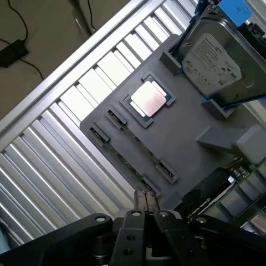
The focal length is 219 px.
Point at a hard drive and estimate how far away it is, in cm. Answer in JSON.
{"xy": [221, 54], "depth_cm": 21.8}
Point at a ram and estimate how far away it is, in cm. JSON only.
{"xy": [122, 160], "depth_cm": 33.6}
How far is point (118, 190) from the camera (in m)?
0.347
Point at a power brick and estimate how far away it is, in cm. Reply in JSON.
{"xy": [11, 52], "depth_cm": 116.4}
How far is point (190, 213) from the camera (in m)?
0.268
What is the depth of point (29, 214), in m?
0.350
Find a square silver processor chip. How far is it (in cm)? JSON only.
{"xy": [149, 98], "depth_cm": 31.9}
